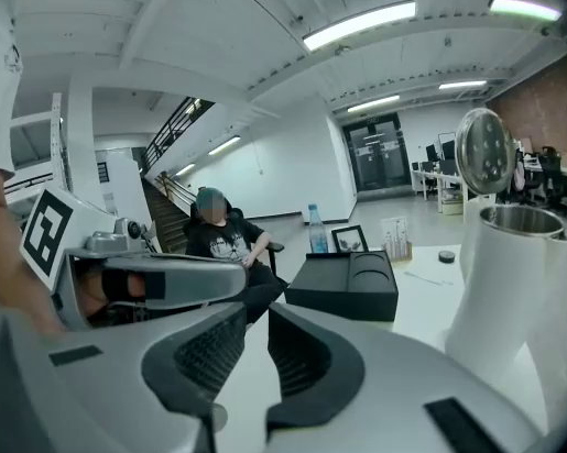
Prompt: What's the depth of point x=295, y=179 in this frame (m)? A rough figure will do. Just the number.
Response: 3.8

Prompt: how far point x=375, y=287 from point x=295, y=179
Give it in m. A rough figure will do. Just the number.
Response: 3.7

Prompt: Depth to point x=175, y=147, please. Give it in m. A rough figure will do. Just the number.
Response: 3.8

Prompt: What's the range from the camera to point x=315, y=254 (m)? A rough figure will do. Just the number.
Response: 0.5

Prompt: Depth check: which is nearer the camera, point x=375, y=287 or point x=265, y=132?
Response: point x=375, y=287

Prompt: For this photo, is point x=192, y=139 or point x=135, y=286 closer to the camera?
Response: point x=135, y=286

